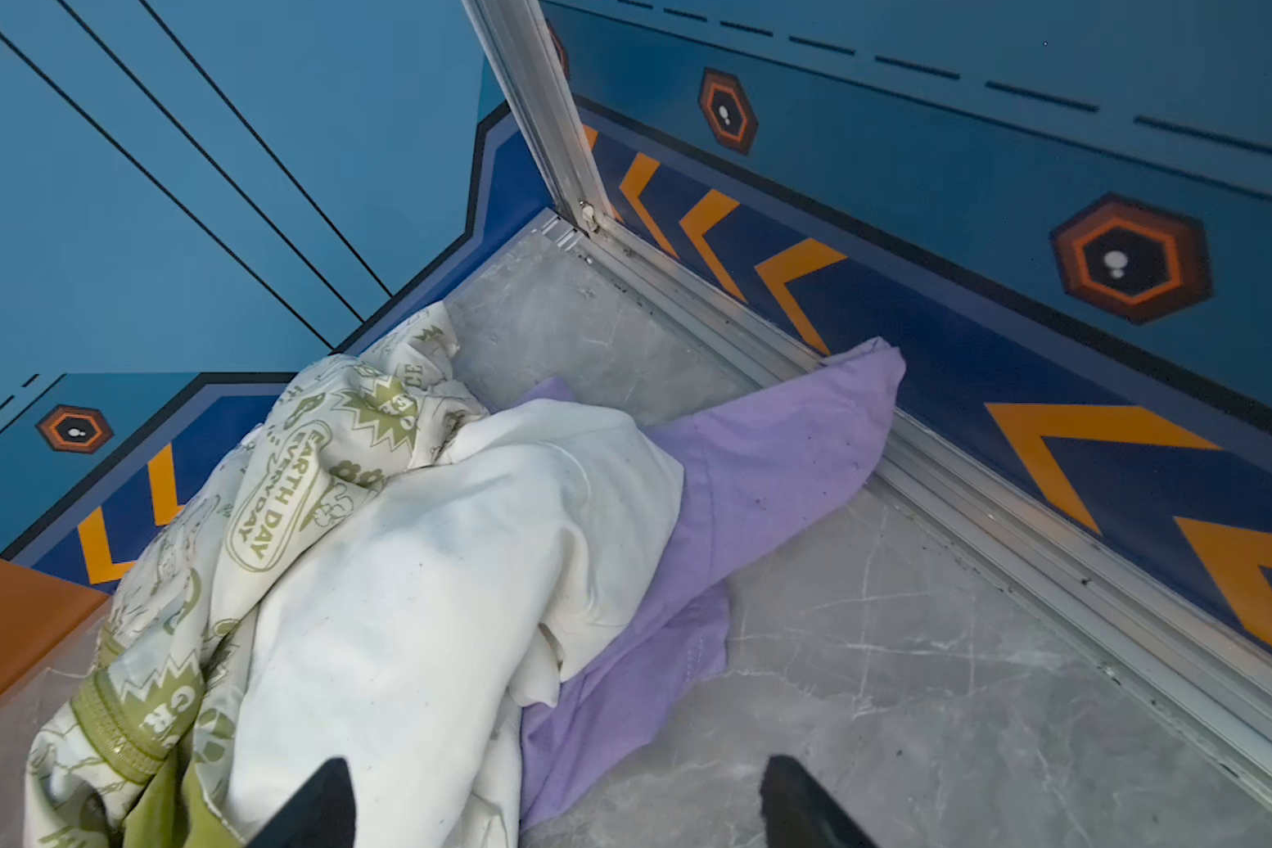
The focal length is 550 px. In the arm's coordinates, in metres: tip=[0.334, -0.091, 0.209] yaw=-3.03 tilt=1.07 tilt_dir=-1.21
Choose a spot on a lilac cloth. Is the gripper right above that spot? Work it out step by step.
Lilac cloth: at (769, 478)
Going straight down, the gripper lands at: (731, 811)
Gap right in the picture ≈ 0.046 m
Gap up in the picture ≈ 0.132 m
Picture right, in the arm's axes = (cos(yaw), sin(yaw)) = (cos(-3.03), sin(-3.03)) = (-0.994, -0.111)
Picture up, in the arm's axes = (-sin(yaw), cos(yaw)) = (0.111, -0.994)
Move = gap right × picture right + gap up × picture up = 0.046 × (-0.994, -0.111) + 0.132 × (0.111, -0.994) = (-0.031, -0.136) m
New position = tip + move = (0.334, -0.091) + (-0.031, -0.136) = (0.303, -0.227) m
Length of the move = √((-0.031)² + (-0.136)²) = 0.139 m
Lined up (within 0.02 m)? 0.139 ≥ 0.02, so no
